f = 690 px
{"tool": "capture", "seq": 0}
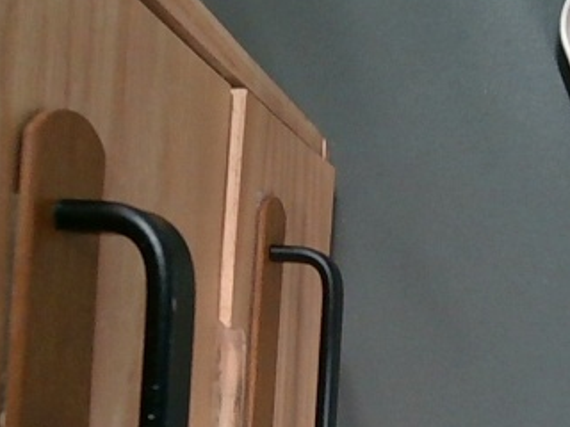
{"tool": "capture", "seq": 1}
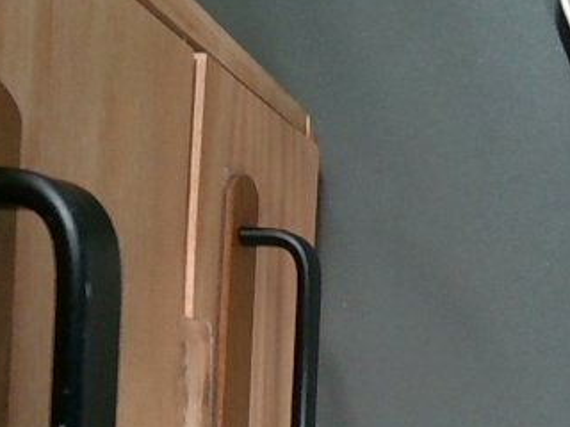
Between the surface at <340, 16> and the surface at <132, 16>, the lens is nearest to the surface at <132, 16>.
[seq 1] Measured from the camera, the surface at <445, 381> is 14 in away.
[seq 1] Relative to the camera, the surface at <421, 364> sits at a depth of 15 in.
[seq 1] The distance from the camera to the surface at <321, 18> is 16 in.
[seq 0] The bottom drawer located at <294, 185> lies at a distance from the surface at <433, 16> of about 6 in.
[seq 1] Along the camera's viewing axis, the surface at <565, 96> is 14 in out.
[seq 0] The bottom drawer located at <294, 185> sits 13 in from the camera.
